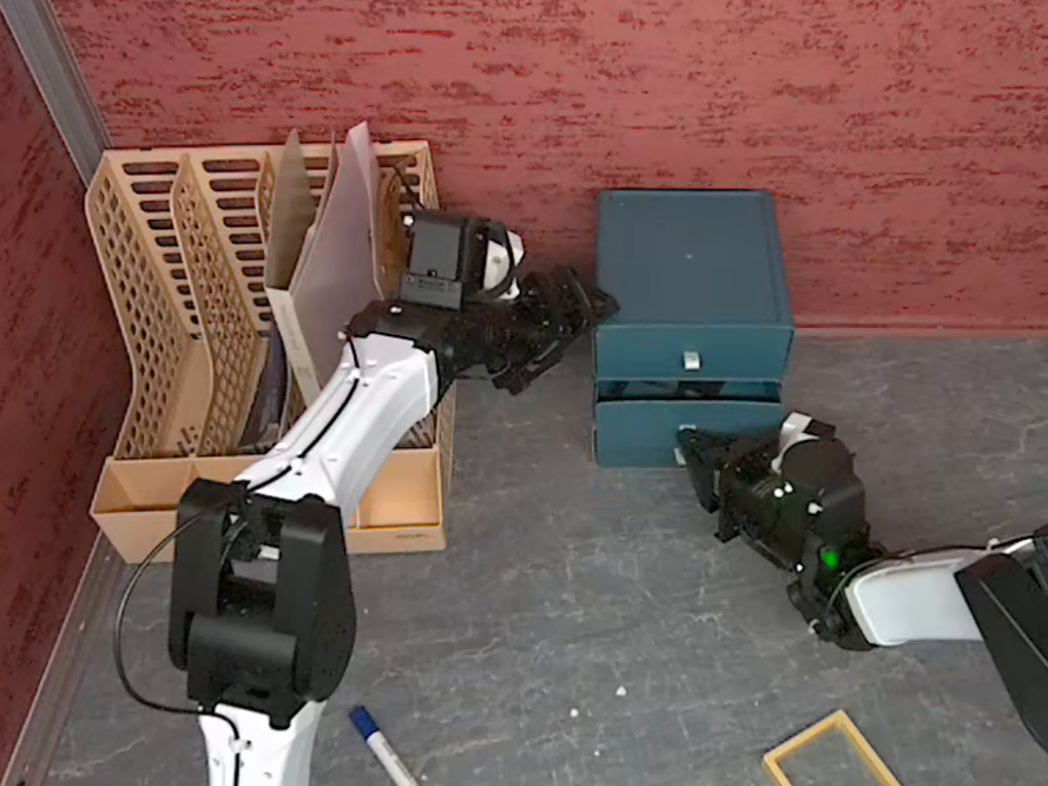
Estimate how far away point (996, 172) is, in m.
1.093
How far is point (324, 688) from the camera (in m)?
0.594
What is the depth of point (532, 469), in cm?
110.6
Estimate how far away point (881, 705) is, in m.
0.936
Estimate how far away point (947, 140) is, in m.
1.062
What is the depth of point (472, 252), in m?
0.800
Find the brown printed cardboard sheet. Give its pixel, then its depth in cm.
(295, 193), 98.6 cm
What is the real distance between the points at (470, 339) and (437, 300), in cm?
4.1
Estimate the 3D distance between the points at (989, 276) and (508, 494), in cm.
63.3
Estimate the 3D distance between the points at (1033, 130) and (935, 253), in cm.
18.0
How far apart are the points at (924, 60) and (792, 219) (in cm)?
22.0
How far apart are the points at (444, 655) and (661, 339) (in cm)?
36.7
